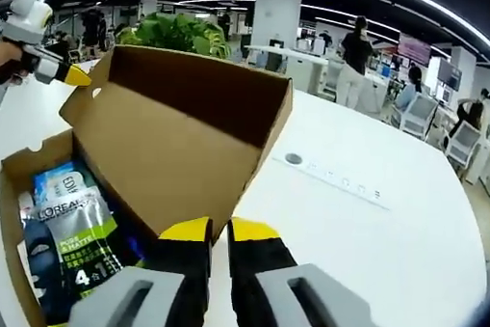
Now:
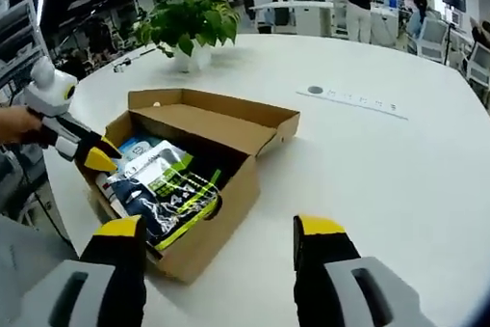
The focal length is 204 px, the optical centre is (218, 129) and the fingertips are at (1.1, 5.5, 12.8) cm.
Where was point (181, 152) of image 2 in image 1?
[106, 213]
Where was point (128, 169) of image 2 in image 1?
[45, 208]
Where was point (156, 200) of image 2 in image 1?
[61, 268]
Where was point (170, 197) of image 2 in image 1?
[77, 272]
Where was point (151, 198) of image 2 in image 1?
[56, 262]
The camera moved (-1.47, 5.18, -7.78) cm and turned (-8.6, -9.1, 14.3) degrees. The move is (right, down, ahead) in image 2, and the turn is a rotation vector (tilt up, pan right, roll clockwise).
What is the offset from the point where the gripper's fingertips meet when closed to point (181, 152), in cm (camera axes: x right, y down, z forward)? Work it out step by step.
Match in image 1: (106, 213)
Lens distortion: too large to triangulate
Depth: about 29.2 cm
Right of the camera = (x - centre x) * depth / focal length = (181 - 218) * 29.2 / 204 = -5.3 cm
Down from the camera = (y - centre y) * depth / focal length = (152 - 129) * 29.2 / 204 = 3.3 cm
From the fingertips = (right, down, depth) - fingertips = (-5.3, 3.3, 29.2) - (1.1, 5.5, 12.8) = (-6.4, -2.2, 16.4) cm
If I closed now, would that point be between the fingertips? no
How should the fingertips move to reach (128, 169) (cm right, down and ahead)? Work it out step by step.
Match in image 1: (45, 208)
Lens distortion: too large to triangulate
Depth: about 28.4 cm
Right of the camera: about -13.7 cm
Down from the camera: about 6.0 cm
From the fingertips = (right, down, depth) - fingertips = (-13.7, 6.0, 28.4) - (1.1, 5.5, 12.8) = (-14.8, 0.5, 15.6) cm
If I closed now, would that point be between the fingertips? no
